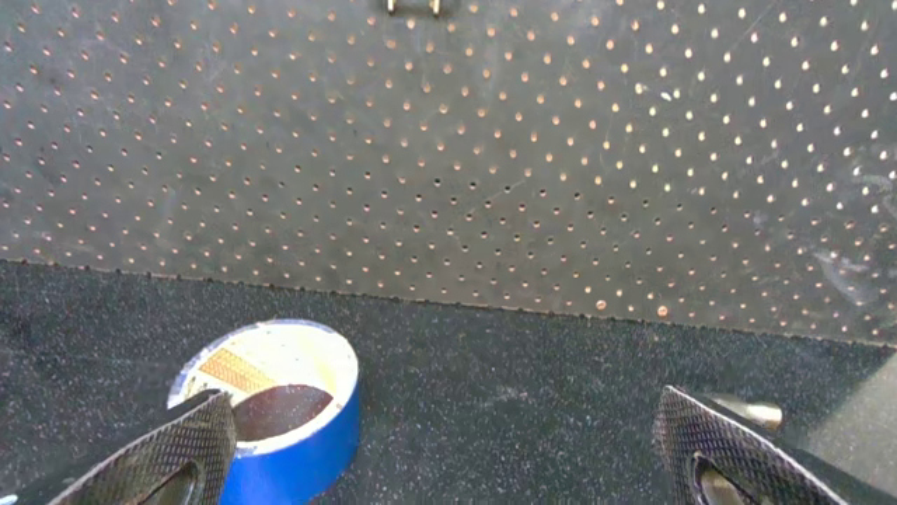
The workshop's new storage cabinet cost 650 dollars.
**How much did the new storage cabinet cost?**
650 dollars

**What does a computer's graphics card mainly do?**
It mainly processes and produces the images shown on the screen.

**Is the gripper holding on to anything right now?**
No, nothing is held between its two fingers.

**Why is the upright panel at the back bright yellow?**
It isn't yellow; it's dark grey.

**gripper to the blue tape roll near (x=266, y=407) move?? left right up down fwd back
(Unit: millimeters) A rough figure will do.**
111 to the left / 137 down / 124 forward

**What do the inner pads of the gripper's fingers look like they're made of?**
They look like they're made of a dark, textured rubbery material.

